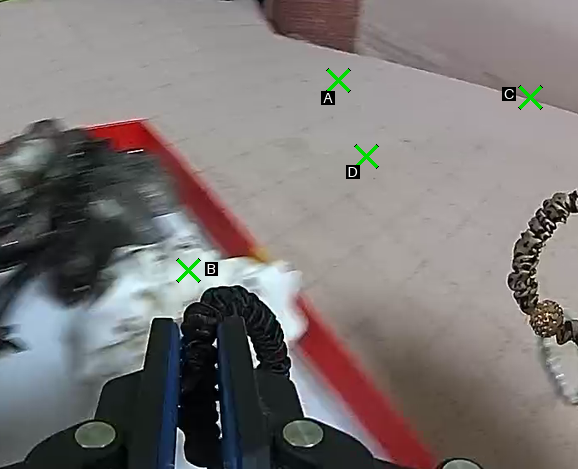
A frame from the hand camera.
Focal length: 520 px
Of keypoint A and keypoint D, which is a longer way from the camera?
keypoint A
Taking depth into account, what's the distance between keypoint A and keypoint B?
343mm
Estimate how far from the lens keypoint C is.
621mm
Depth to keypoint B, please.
202mm
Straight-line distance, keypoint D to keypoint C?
377mm
